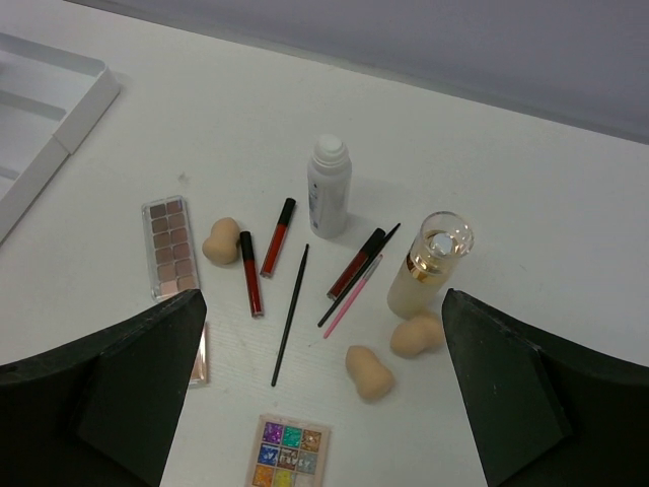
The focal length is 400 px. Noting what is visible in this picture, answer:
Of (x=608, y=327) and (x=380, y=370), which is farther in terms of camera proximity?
(x=608, y=327)

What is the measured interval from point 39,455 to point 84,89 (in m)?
0.641

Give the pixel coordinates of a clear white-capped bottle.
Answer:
(330, 188)

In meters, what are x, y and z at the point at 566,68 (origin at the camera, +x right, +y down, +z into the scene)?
(0.327, -0.231, 0.526)

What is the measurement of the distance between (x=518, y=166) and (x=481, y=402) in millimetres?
490

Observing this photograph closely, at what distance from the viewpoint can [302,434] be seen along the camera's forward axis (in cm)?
38.9

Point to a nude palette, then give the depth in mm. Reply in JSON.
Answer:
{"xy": [169, 246], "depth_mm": 473}

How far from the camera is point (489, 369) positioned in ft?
0.348

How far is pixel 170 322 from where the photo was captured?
118mm

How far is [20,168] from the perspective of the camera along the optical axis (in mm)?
516

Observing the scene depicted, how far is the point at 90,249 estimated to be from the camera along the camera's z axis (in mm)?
473

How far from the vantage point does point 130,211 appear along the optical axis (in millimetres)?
495

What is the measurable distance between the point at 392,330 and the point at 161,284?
0.265 meters

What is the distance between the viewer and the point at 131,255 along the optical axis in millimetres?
471

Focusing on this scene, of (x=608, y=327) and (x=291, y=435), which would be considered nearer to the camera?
(x=291, y=435)

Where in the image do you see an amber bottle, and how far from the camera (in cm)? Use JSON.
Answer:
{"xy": [431, 266], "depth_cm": 32.1}

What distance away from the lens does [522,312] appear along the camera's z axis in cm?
44.3

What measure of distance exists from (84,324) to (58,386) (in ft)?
1.407

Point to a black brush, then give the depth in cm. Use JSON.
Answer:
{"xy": [290, 315], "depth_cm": 44.0}

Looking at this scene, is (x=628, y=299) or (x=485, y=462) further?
(x=628, y=299)

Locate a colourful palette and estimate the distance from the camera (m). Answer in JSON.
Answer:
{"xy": [289, 454], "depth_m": 0.379}

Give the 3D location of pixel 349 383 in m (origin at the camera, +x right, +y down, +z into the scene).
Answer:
(0.029, 0.145, 0.412)
